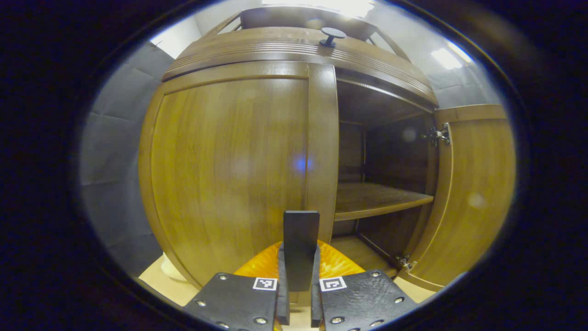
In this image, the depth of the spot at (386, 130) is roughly 43.8 centimeters.
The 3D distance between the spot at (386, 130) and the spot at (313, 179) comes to 43.7 centimeters.
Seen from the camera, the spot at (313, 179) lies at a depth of 17.4 centimeters.
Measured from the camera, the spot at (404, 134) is 34.7 centimeters away.
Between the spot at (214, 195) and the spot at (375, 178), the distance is 53.8 centimeters.
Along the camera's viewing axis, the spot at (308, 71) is 16.9 centimeters out.
